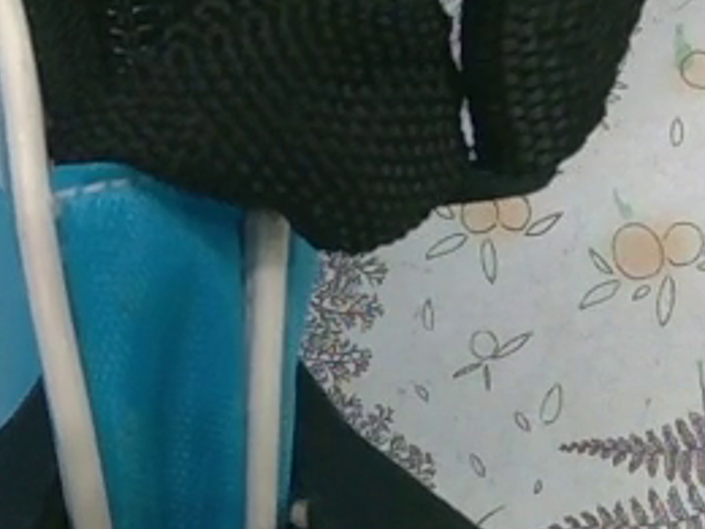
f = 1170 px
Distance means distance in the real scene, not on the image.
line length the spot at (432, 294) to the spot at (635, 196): 5.2 cm
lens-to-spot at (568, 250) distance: 28.2 cm
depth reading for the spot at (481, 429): 29.1 cm
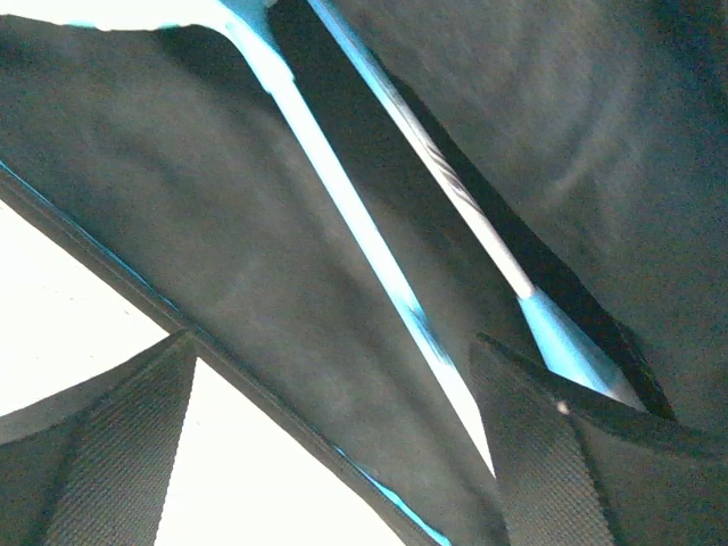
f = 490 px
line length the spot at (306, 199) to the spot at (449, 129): 6.0 cm
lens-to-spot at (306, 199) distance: 19.1 cm
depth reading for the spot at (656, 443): 7.0 cm
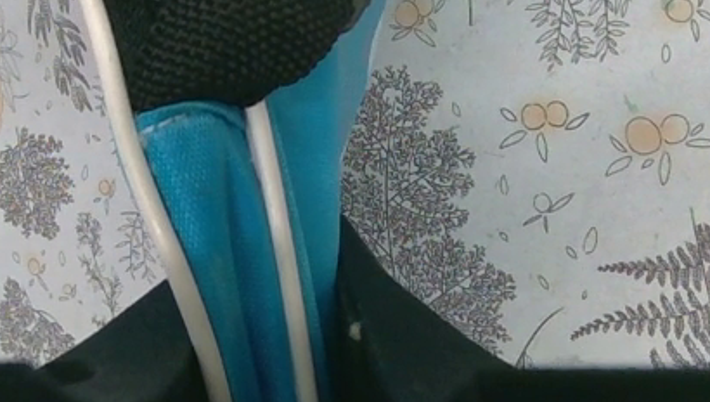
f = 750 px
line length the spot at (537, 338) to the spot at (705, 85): 10.8 cm
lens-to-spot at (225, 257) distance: 8.8 cm
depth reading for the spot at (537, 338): 28.9 cm
